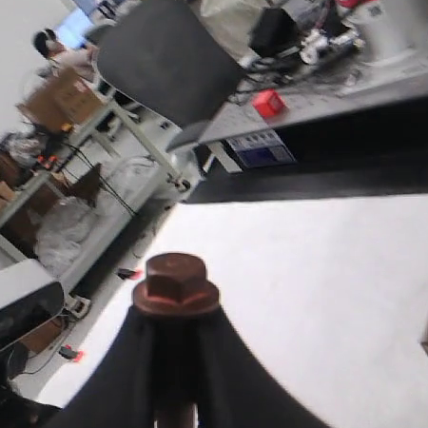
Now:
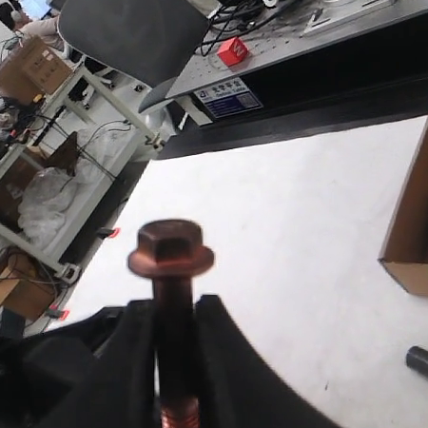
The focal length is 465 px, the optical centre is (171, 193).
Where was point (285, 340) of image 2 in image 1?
hidden
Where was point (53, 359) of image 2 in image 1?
moved
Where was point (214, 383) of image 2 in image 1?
on the gripper
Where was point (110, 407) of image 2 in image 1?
on the gripper
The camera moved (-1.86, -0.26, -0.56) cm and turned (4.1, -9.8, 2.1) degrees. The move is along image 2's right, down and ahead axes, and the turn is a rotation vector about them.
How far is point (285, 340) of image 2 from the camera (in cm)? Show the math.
Match in image 1: hidden, so can't triangulate
Depth ≈ 41.8 cm
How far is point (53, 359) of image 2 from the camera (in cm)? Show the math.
Match in image 1: it moved, so can't triangulate
Depth ≈ 21.7 cm
